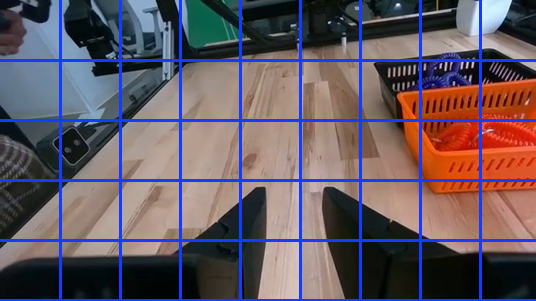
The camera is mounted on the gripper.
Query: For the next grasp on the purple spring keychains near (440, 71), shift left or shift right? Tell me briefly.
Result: Easy: right.
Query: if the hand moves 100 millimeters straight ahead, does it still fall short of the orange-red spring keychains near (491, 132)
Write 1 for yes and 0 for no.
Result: 1
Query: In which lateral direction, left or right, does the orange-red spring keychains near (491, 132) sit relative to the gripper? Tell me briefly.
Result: Right, as far as I can tell.
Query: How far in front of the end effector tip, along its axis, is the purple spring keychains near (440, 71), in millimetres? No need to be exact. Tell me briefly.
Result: I'd say 295 millimeters.
